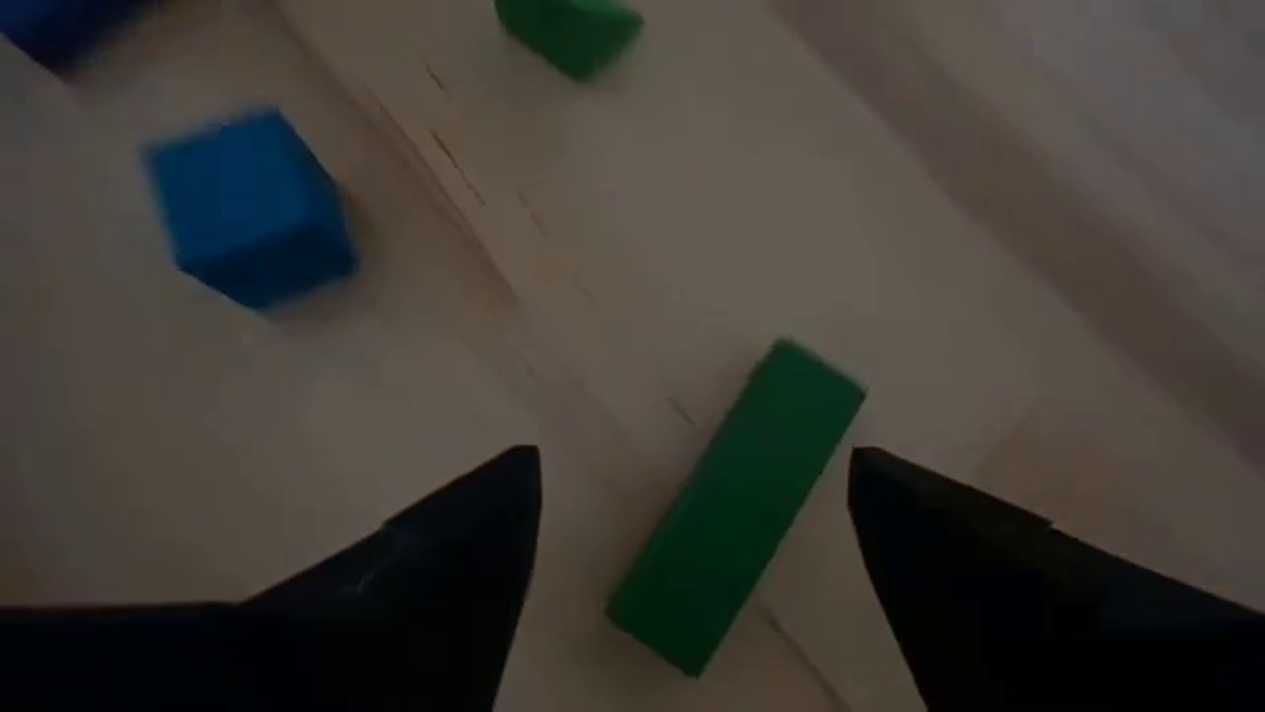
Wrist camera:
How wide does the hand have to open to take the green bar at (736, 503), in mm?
About 24 millimeters across.

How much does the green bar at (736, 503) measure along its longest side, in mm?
I'd guess 75 millimeters.

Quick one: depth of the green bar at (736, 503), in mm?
About 144 millimeters from the camera.

